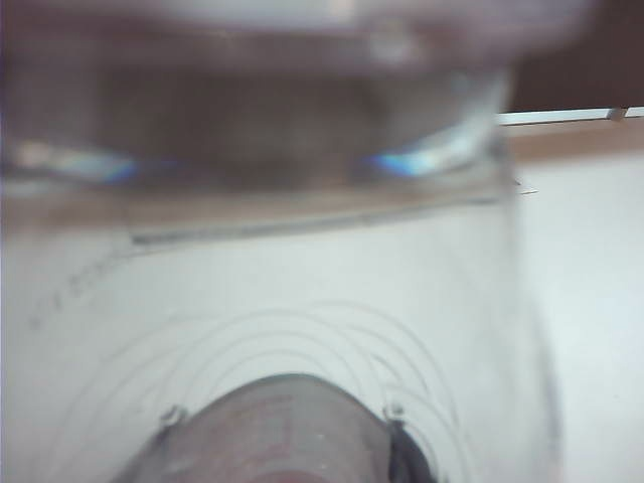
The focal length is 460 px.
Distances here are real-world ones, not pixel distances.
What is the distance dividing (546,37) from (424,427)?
493 millimetres

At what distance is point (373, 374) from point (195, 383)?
0.315 feet

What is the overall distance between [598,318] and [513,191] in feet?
0.580

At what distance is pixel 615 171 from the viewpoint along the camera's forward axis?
537mm

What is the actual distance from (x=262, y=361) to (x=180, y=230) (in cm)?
13.5

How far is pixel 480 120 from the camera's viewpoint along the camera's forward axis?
569mm

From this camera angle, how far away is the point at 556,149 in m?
0.572

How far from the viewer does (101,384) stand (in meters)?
0.236

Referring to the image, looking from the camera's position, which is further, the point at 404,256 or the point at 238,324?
the point at 404,256

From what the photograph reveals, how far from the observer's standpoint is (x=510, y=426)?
244 millimetres

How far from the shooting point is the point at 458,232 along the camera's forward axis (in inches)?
15.38

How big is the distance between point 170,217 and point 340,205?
0.450 ft

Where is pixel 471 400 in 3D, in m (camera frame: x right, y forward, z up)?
(0.078, 0.254, -0.088)

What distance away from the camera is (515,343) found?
0.963 feet

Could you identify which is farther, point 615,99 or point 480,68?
point 615,99

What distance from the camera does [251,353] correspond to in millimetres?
260

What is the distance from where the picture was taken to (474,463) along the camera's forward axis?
8.85 inches

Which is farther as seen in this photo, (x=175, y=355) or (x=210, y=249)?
(x=210, y=249)

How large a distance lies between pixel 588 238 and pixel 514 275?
10.8cm

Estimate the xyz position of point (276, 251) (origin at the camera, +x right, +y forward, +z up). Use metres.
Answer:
(-0.040, 0.333, -0.006)

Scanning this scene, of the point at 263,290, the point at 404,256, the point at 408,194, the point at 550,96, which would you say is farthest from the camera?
the point at 550,96

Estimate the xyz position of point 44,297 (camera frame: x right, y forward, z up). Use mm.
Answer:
(-174, 279, -33)

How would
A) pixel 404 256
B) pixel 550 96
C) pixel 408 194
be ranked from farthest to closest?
pixel 550 96, pixel 408 194, pixel 404 256
